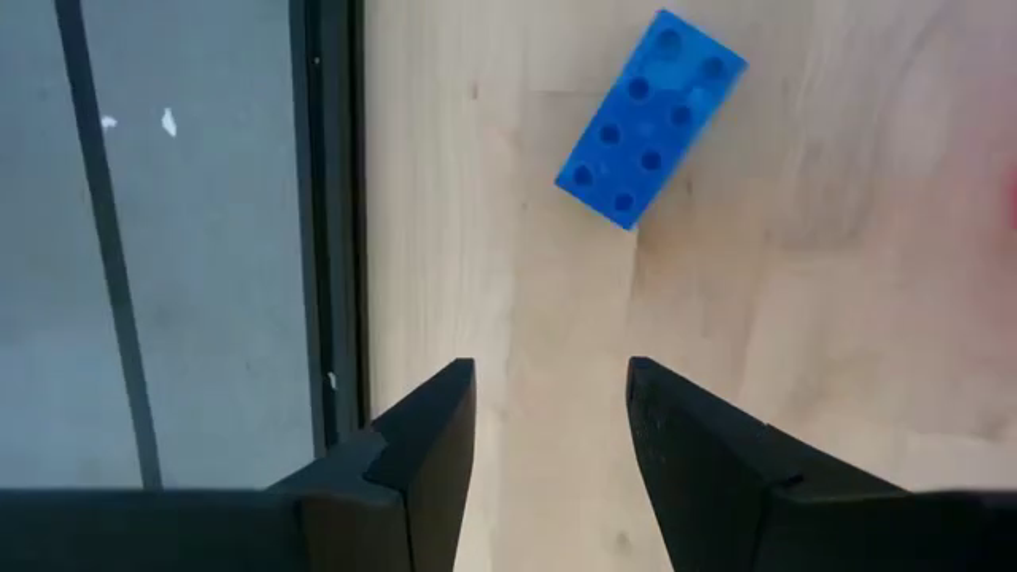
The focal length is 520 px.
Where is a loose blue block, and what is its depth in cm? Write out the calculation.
Position in the image: (650, 118)
Edges: (607, 94), (688, 147)
Apparent size = sqrt((688 - 607)**2 + (147 - 94)**2) = 97 px
Physical size ~ 3.1 cm
Distance = focal length * physical size / apparent size = 520 * 3.1 / 97 = 16.6 cm
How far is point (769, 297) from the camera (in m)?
0.189
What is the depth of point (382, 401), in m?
0.241
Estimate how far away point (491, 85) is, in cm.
19.1
